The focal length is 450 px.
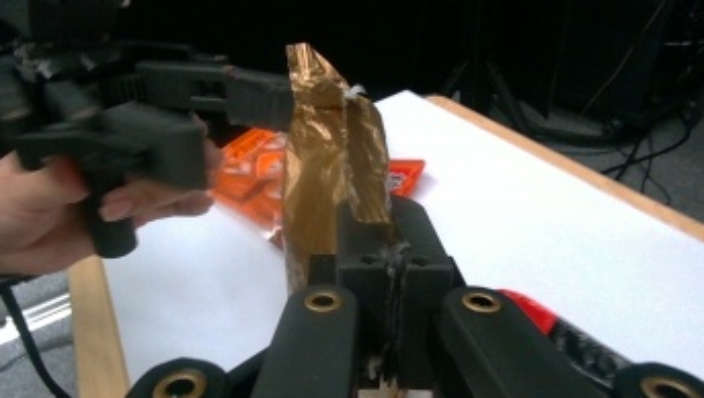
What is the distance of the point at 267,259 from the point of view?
18.12 inches

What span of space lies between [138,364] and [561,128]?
1686 mm

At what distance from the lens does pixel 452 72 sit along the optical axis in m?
1.65

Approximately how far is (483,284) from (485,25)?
132.6cm

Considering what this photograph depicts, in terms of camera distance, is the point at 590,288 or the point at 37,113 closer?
the point at 37,113

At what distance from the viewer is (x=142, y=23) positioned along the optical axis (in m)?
1.05

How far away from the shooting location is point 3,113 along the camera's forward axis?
0.15m

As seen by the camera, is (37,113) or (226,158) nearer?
(37,113)

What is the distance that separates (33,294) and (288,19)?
1.15m

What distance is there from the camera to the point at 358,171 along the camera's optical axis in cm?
10.0

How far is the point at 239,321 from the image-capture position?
15.87 inches

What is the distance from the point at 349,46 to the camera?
141.4 centimetres

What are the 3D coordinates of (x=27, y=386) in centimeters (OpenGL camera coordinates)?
(-83.6, -48.5, -109.2)

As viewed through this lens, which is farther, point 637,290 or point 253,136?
point 253,136

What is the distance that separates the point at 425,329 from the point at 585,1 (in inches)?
59.59

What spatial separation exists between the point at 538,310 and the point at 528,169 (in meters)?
0.23

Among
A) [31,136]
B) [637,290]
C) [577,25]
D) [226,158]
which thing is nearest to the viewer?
[31,136]

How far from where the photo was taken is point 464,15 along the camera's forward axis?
1.53 metres

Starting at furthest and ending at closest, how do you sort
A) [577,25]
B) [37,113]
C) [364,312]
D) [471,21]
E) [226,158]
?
[471,21]
[577,25]
[226,158]
[37,113]
[364,312]

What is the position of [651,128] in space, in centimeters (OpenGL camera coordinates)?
(107.4, 25.3, -165.0)

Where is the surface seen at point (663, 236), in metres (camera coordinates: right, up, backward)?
(0.291, -0.036, -0.428)

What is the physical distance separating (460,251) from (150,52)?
32.7 centimetres

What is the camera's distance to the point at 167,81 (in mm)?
207
